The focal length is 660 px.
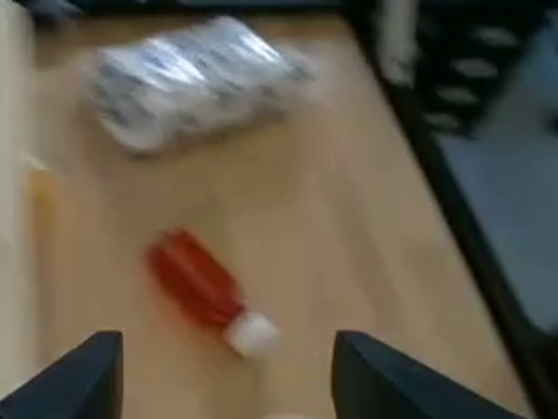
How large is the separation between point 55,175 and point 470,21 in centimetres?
49.7

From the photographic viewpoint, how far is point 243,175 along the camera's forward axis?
561 mm

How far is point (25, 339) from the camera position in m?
0.415

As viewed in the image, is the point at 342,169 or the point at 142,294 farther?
the point at 342,169

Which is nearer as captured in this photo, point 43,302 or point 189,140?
point 43,302

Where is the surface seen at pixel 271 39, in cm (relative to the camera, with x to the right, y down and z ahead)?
(-1.1, -17.1, 68.5)

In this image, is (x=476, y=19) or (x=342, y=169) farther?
(x=476, y=19)

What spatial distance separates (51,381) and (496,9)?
779 millimetres

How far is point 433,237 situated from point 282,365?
0.606 ft

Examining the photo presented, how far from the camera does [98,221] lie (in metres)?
0.495

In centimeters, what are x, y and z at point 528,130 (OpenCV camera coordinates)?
(64.6, -20.5, 191.6)

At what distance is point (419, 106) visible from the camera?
0.666 m

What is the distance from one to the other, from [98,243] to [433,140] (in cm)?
32.9

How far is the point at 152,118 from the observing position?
0.527 m

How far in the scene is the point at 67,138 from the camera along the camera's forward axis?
539mm

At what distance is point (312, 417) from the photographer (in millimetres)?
438

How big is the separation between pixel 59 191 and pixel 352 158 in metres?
0.259

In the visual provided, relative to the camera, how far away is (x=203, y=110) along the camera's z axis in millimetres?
545

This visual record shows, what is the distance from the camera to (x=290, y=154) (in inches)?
23.15

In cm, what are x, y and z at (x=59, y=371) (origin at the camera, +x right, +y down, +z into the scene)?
(-2.9, 2.2, 8.3)

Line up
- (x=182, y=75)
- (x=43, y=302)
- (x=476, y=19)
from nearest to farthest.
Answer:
1. (x=43, y=302)
2. (x=182, y=75)
3. (x=476, y=19)

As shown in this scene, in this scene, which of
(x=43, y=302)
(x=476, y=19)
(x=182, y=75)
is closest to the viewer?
(x=43, y=302)

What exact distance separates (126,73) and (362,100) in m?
0.233
